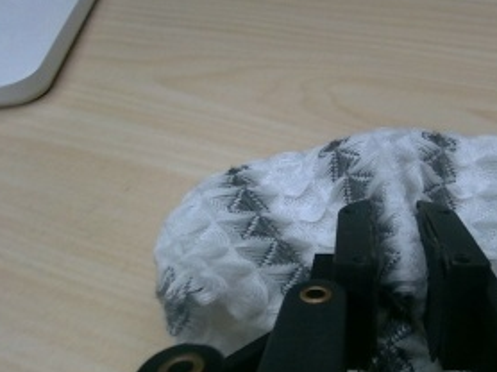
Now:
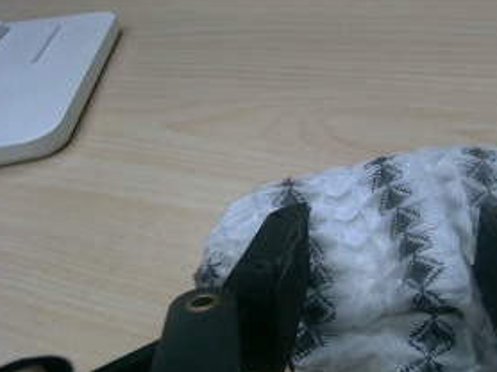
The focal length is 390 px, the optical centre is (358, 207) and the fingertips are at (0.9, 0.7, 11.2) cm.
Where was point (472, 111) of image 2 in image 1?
[490, 90]
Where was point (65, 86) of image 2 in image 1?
[47, 27]
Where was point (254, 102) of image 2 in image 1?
[254, 62]
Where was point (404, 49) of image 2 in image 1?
[421, 15]
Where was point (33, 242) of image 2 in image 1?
[4, 198]
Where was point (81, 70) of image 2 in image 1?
[65, 12]
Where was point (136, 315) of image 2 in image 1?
[113, 287]
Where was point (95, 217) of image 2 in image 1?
[74, 175]
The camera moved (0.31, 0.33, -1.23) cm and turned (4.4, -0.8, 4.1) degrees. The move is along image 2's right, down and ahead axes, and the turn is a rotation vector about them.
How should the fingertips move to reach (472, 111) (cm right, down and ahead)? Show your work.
Match in image 1: (490, 90)
Lens distortion: small
With the camera's turn undone = (490, 90) rotated by (-4.4, 0.8, -4.1) degrees = (486, 112)
Disparity in x = 486 - 472 = 14 px
Pixels from centre = 486 - 358 = 128 px
Depth = (focal length * move right - pixels from centre * move ahead) / disparity = (390 * 0.31 - 128 * (-1.23)) / 14 = (120.9 - (-157.44)) / 14 = 278.34 / 14 = 19.9 cm
Right of the camera = (x - centre x) * depth / focal length = (472 - 358) * 19.9 / 390 = 5.8 cm
Down from the camera = (y - centre y) * depth / focal length = (111 - 207) * 19.9 / 390 = -4.9 cm
From the fingertips = (right, down, depth) - fingertips = (5.8, -4.9, 19.9) - (0.9, 0.7, 11.2) = (4.9, -5.6, 8.7) cm
Would the fingertips close on that exact spot? no
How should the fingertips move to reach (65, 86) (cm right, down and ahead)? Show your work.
Match in image 1: (47, 27)
Lens distortion: small, but the parallax is too slight for a reliable depth
Depth by eye ≈ 23.0 cm
Right of the camera ≈ -17.5 cm
Down from the camera ≈ -7.2 cm
From the fingertips = (right, down, depth) - fingertips = (-17.5, -7.2, 23.0) - (0.9, 0.7, 11.2) = (-18.4, -7.9, 11.8) cm
Would the fingertips close on that exact spot? no
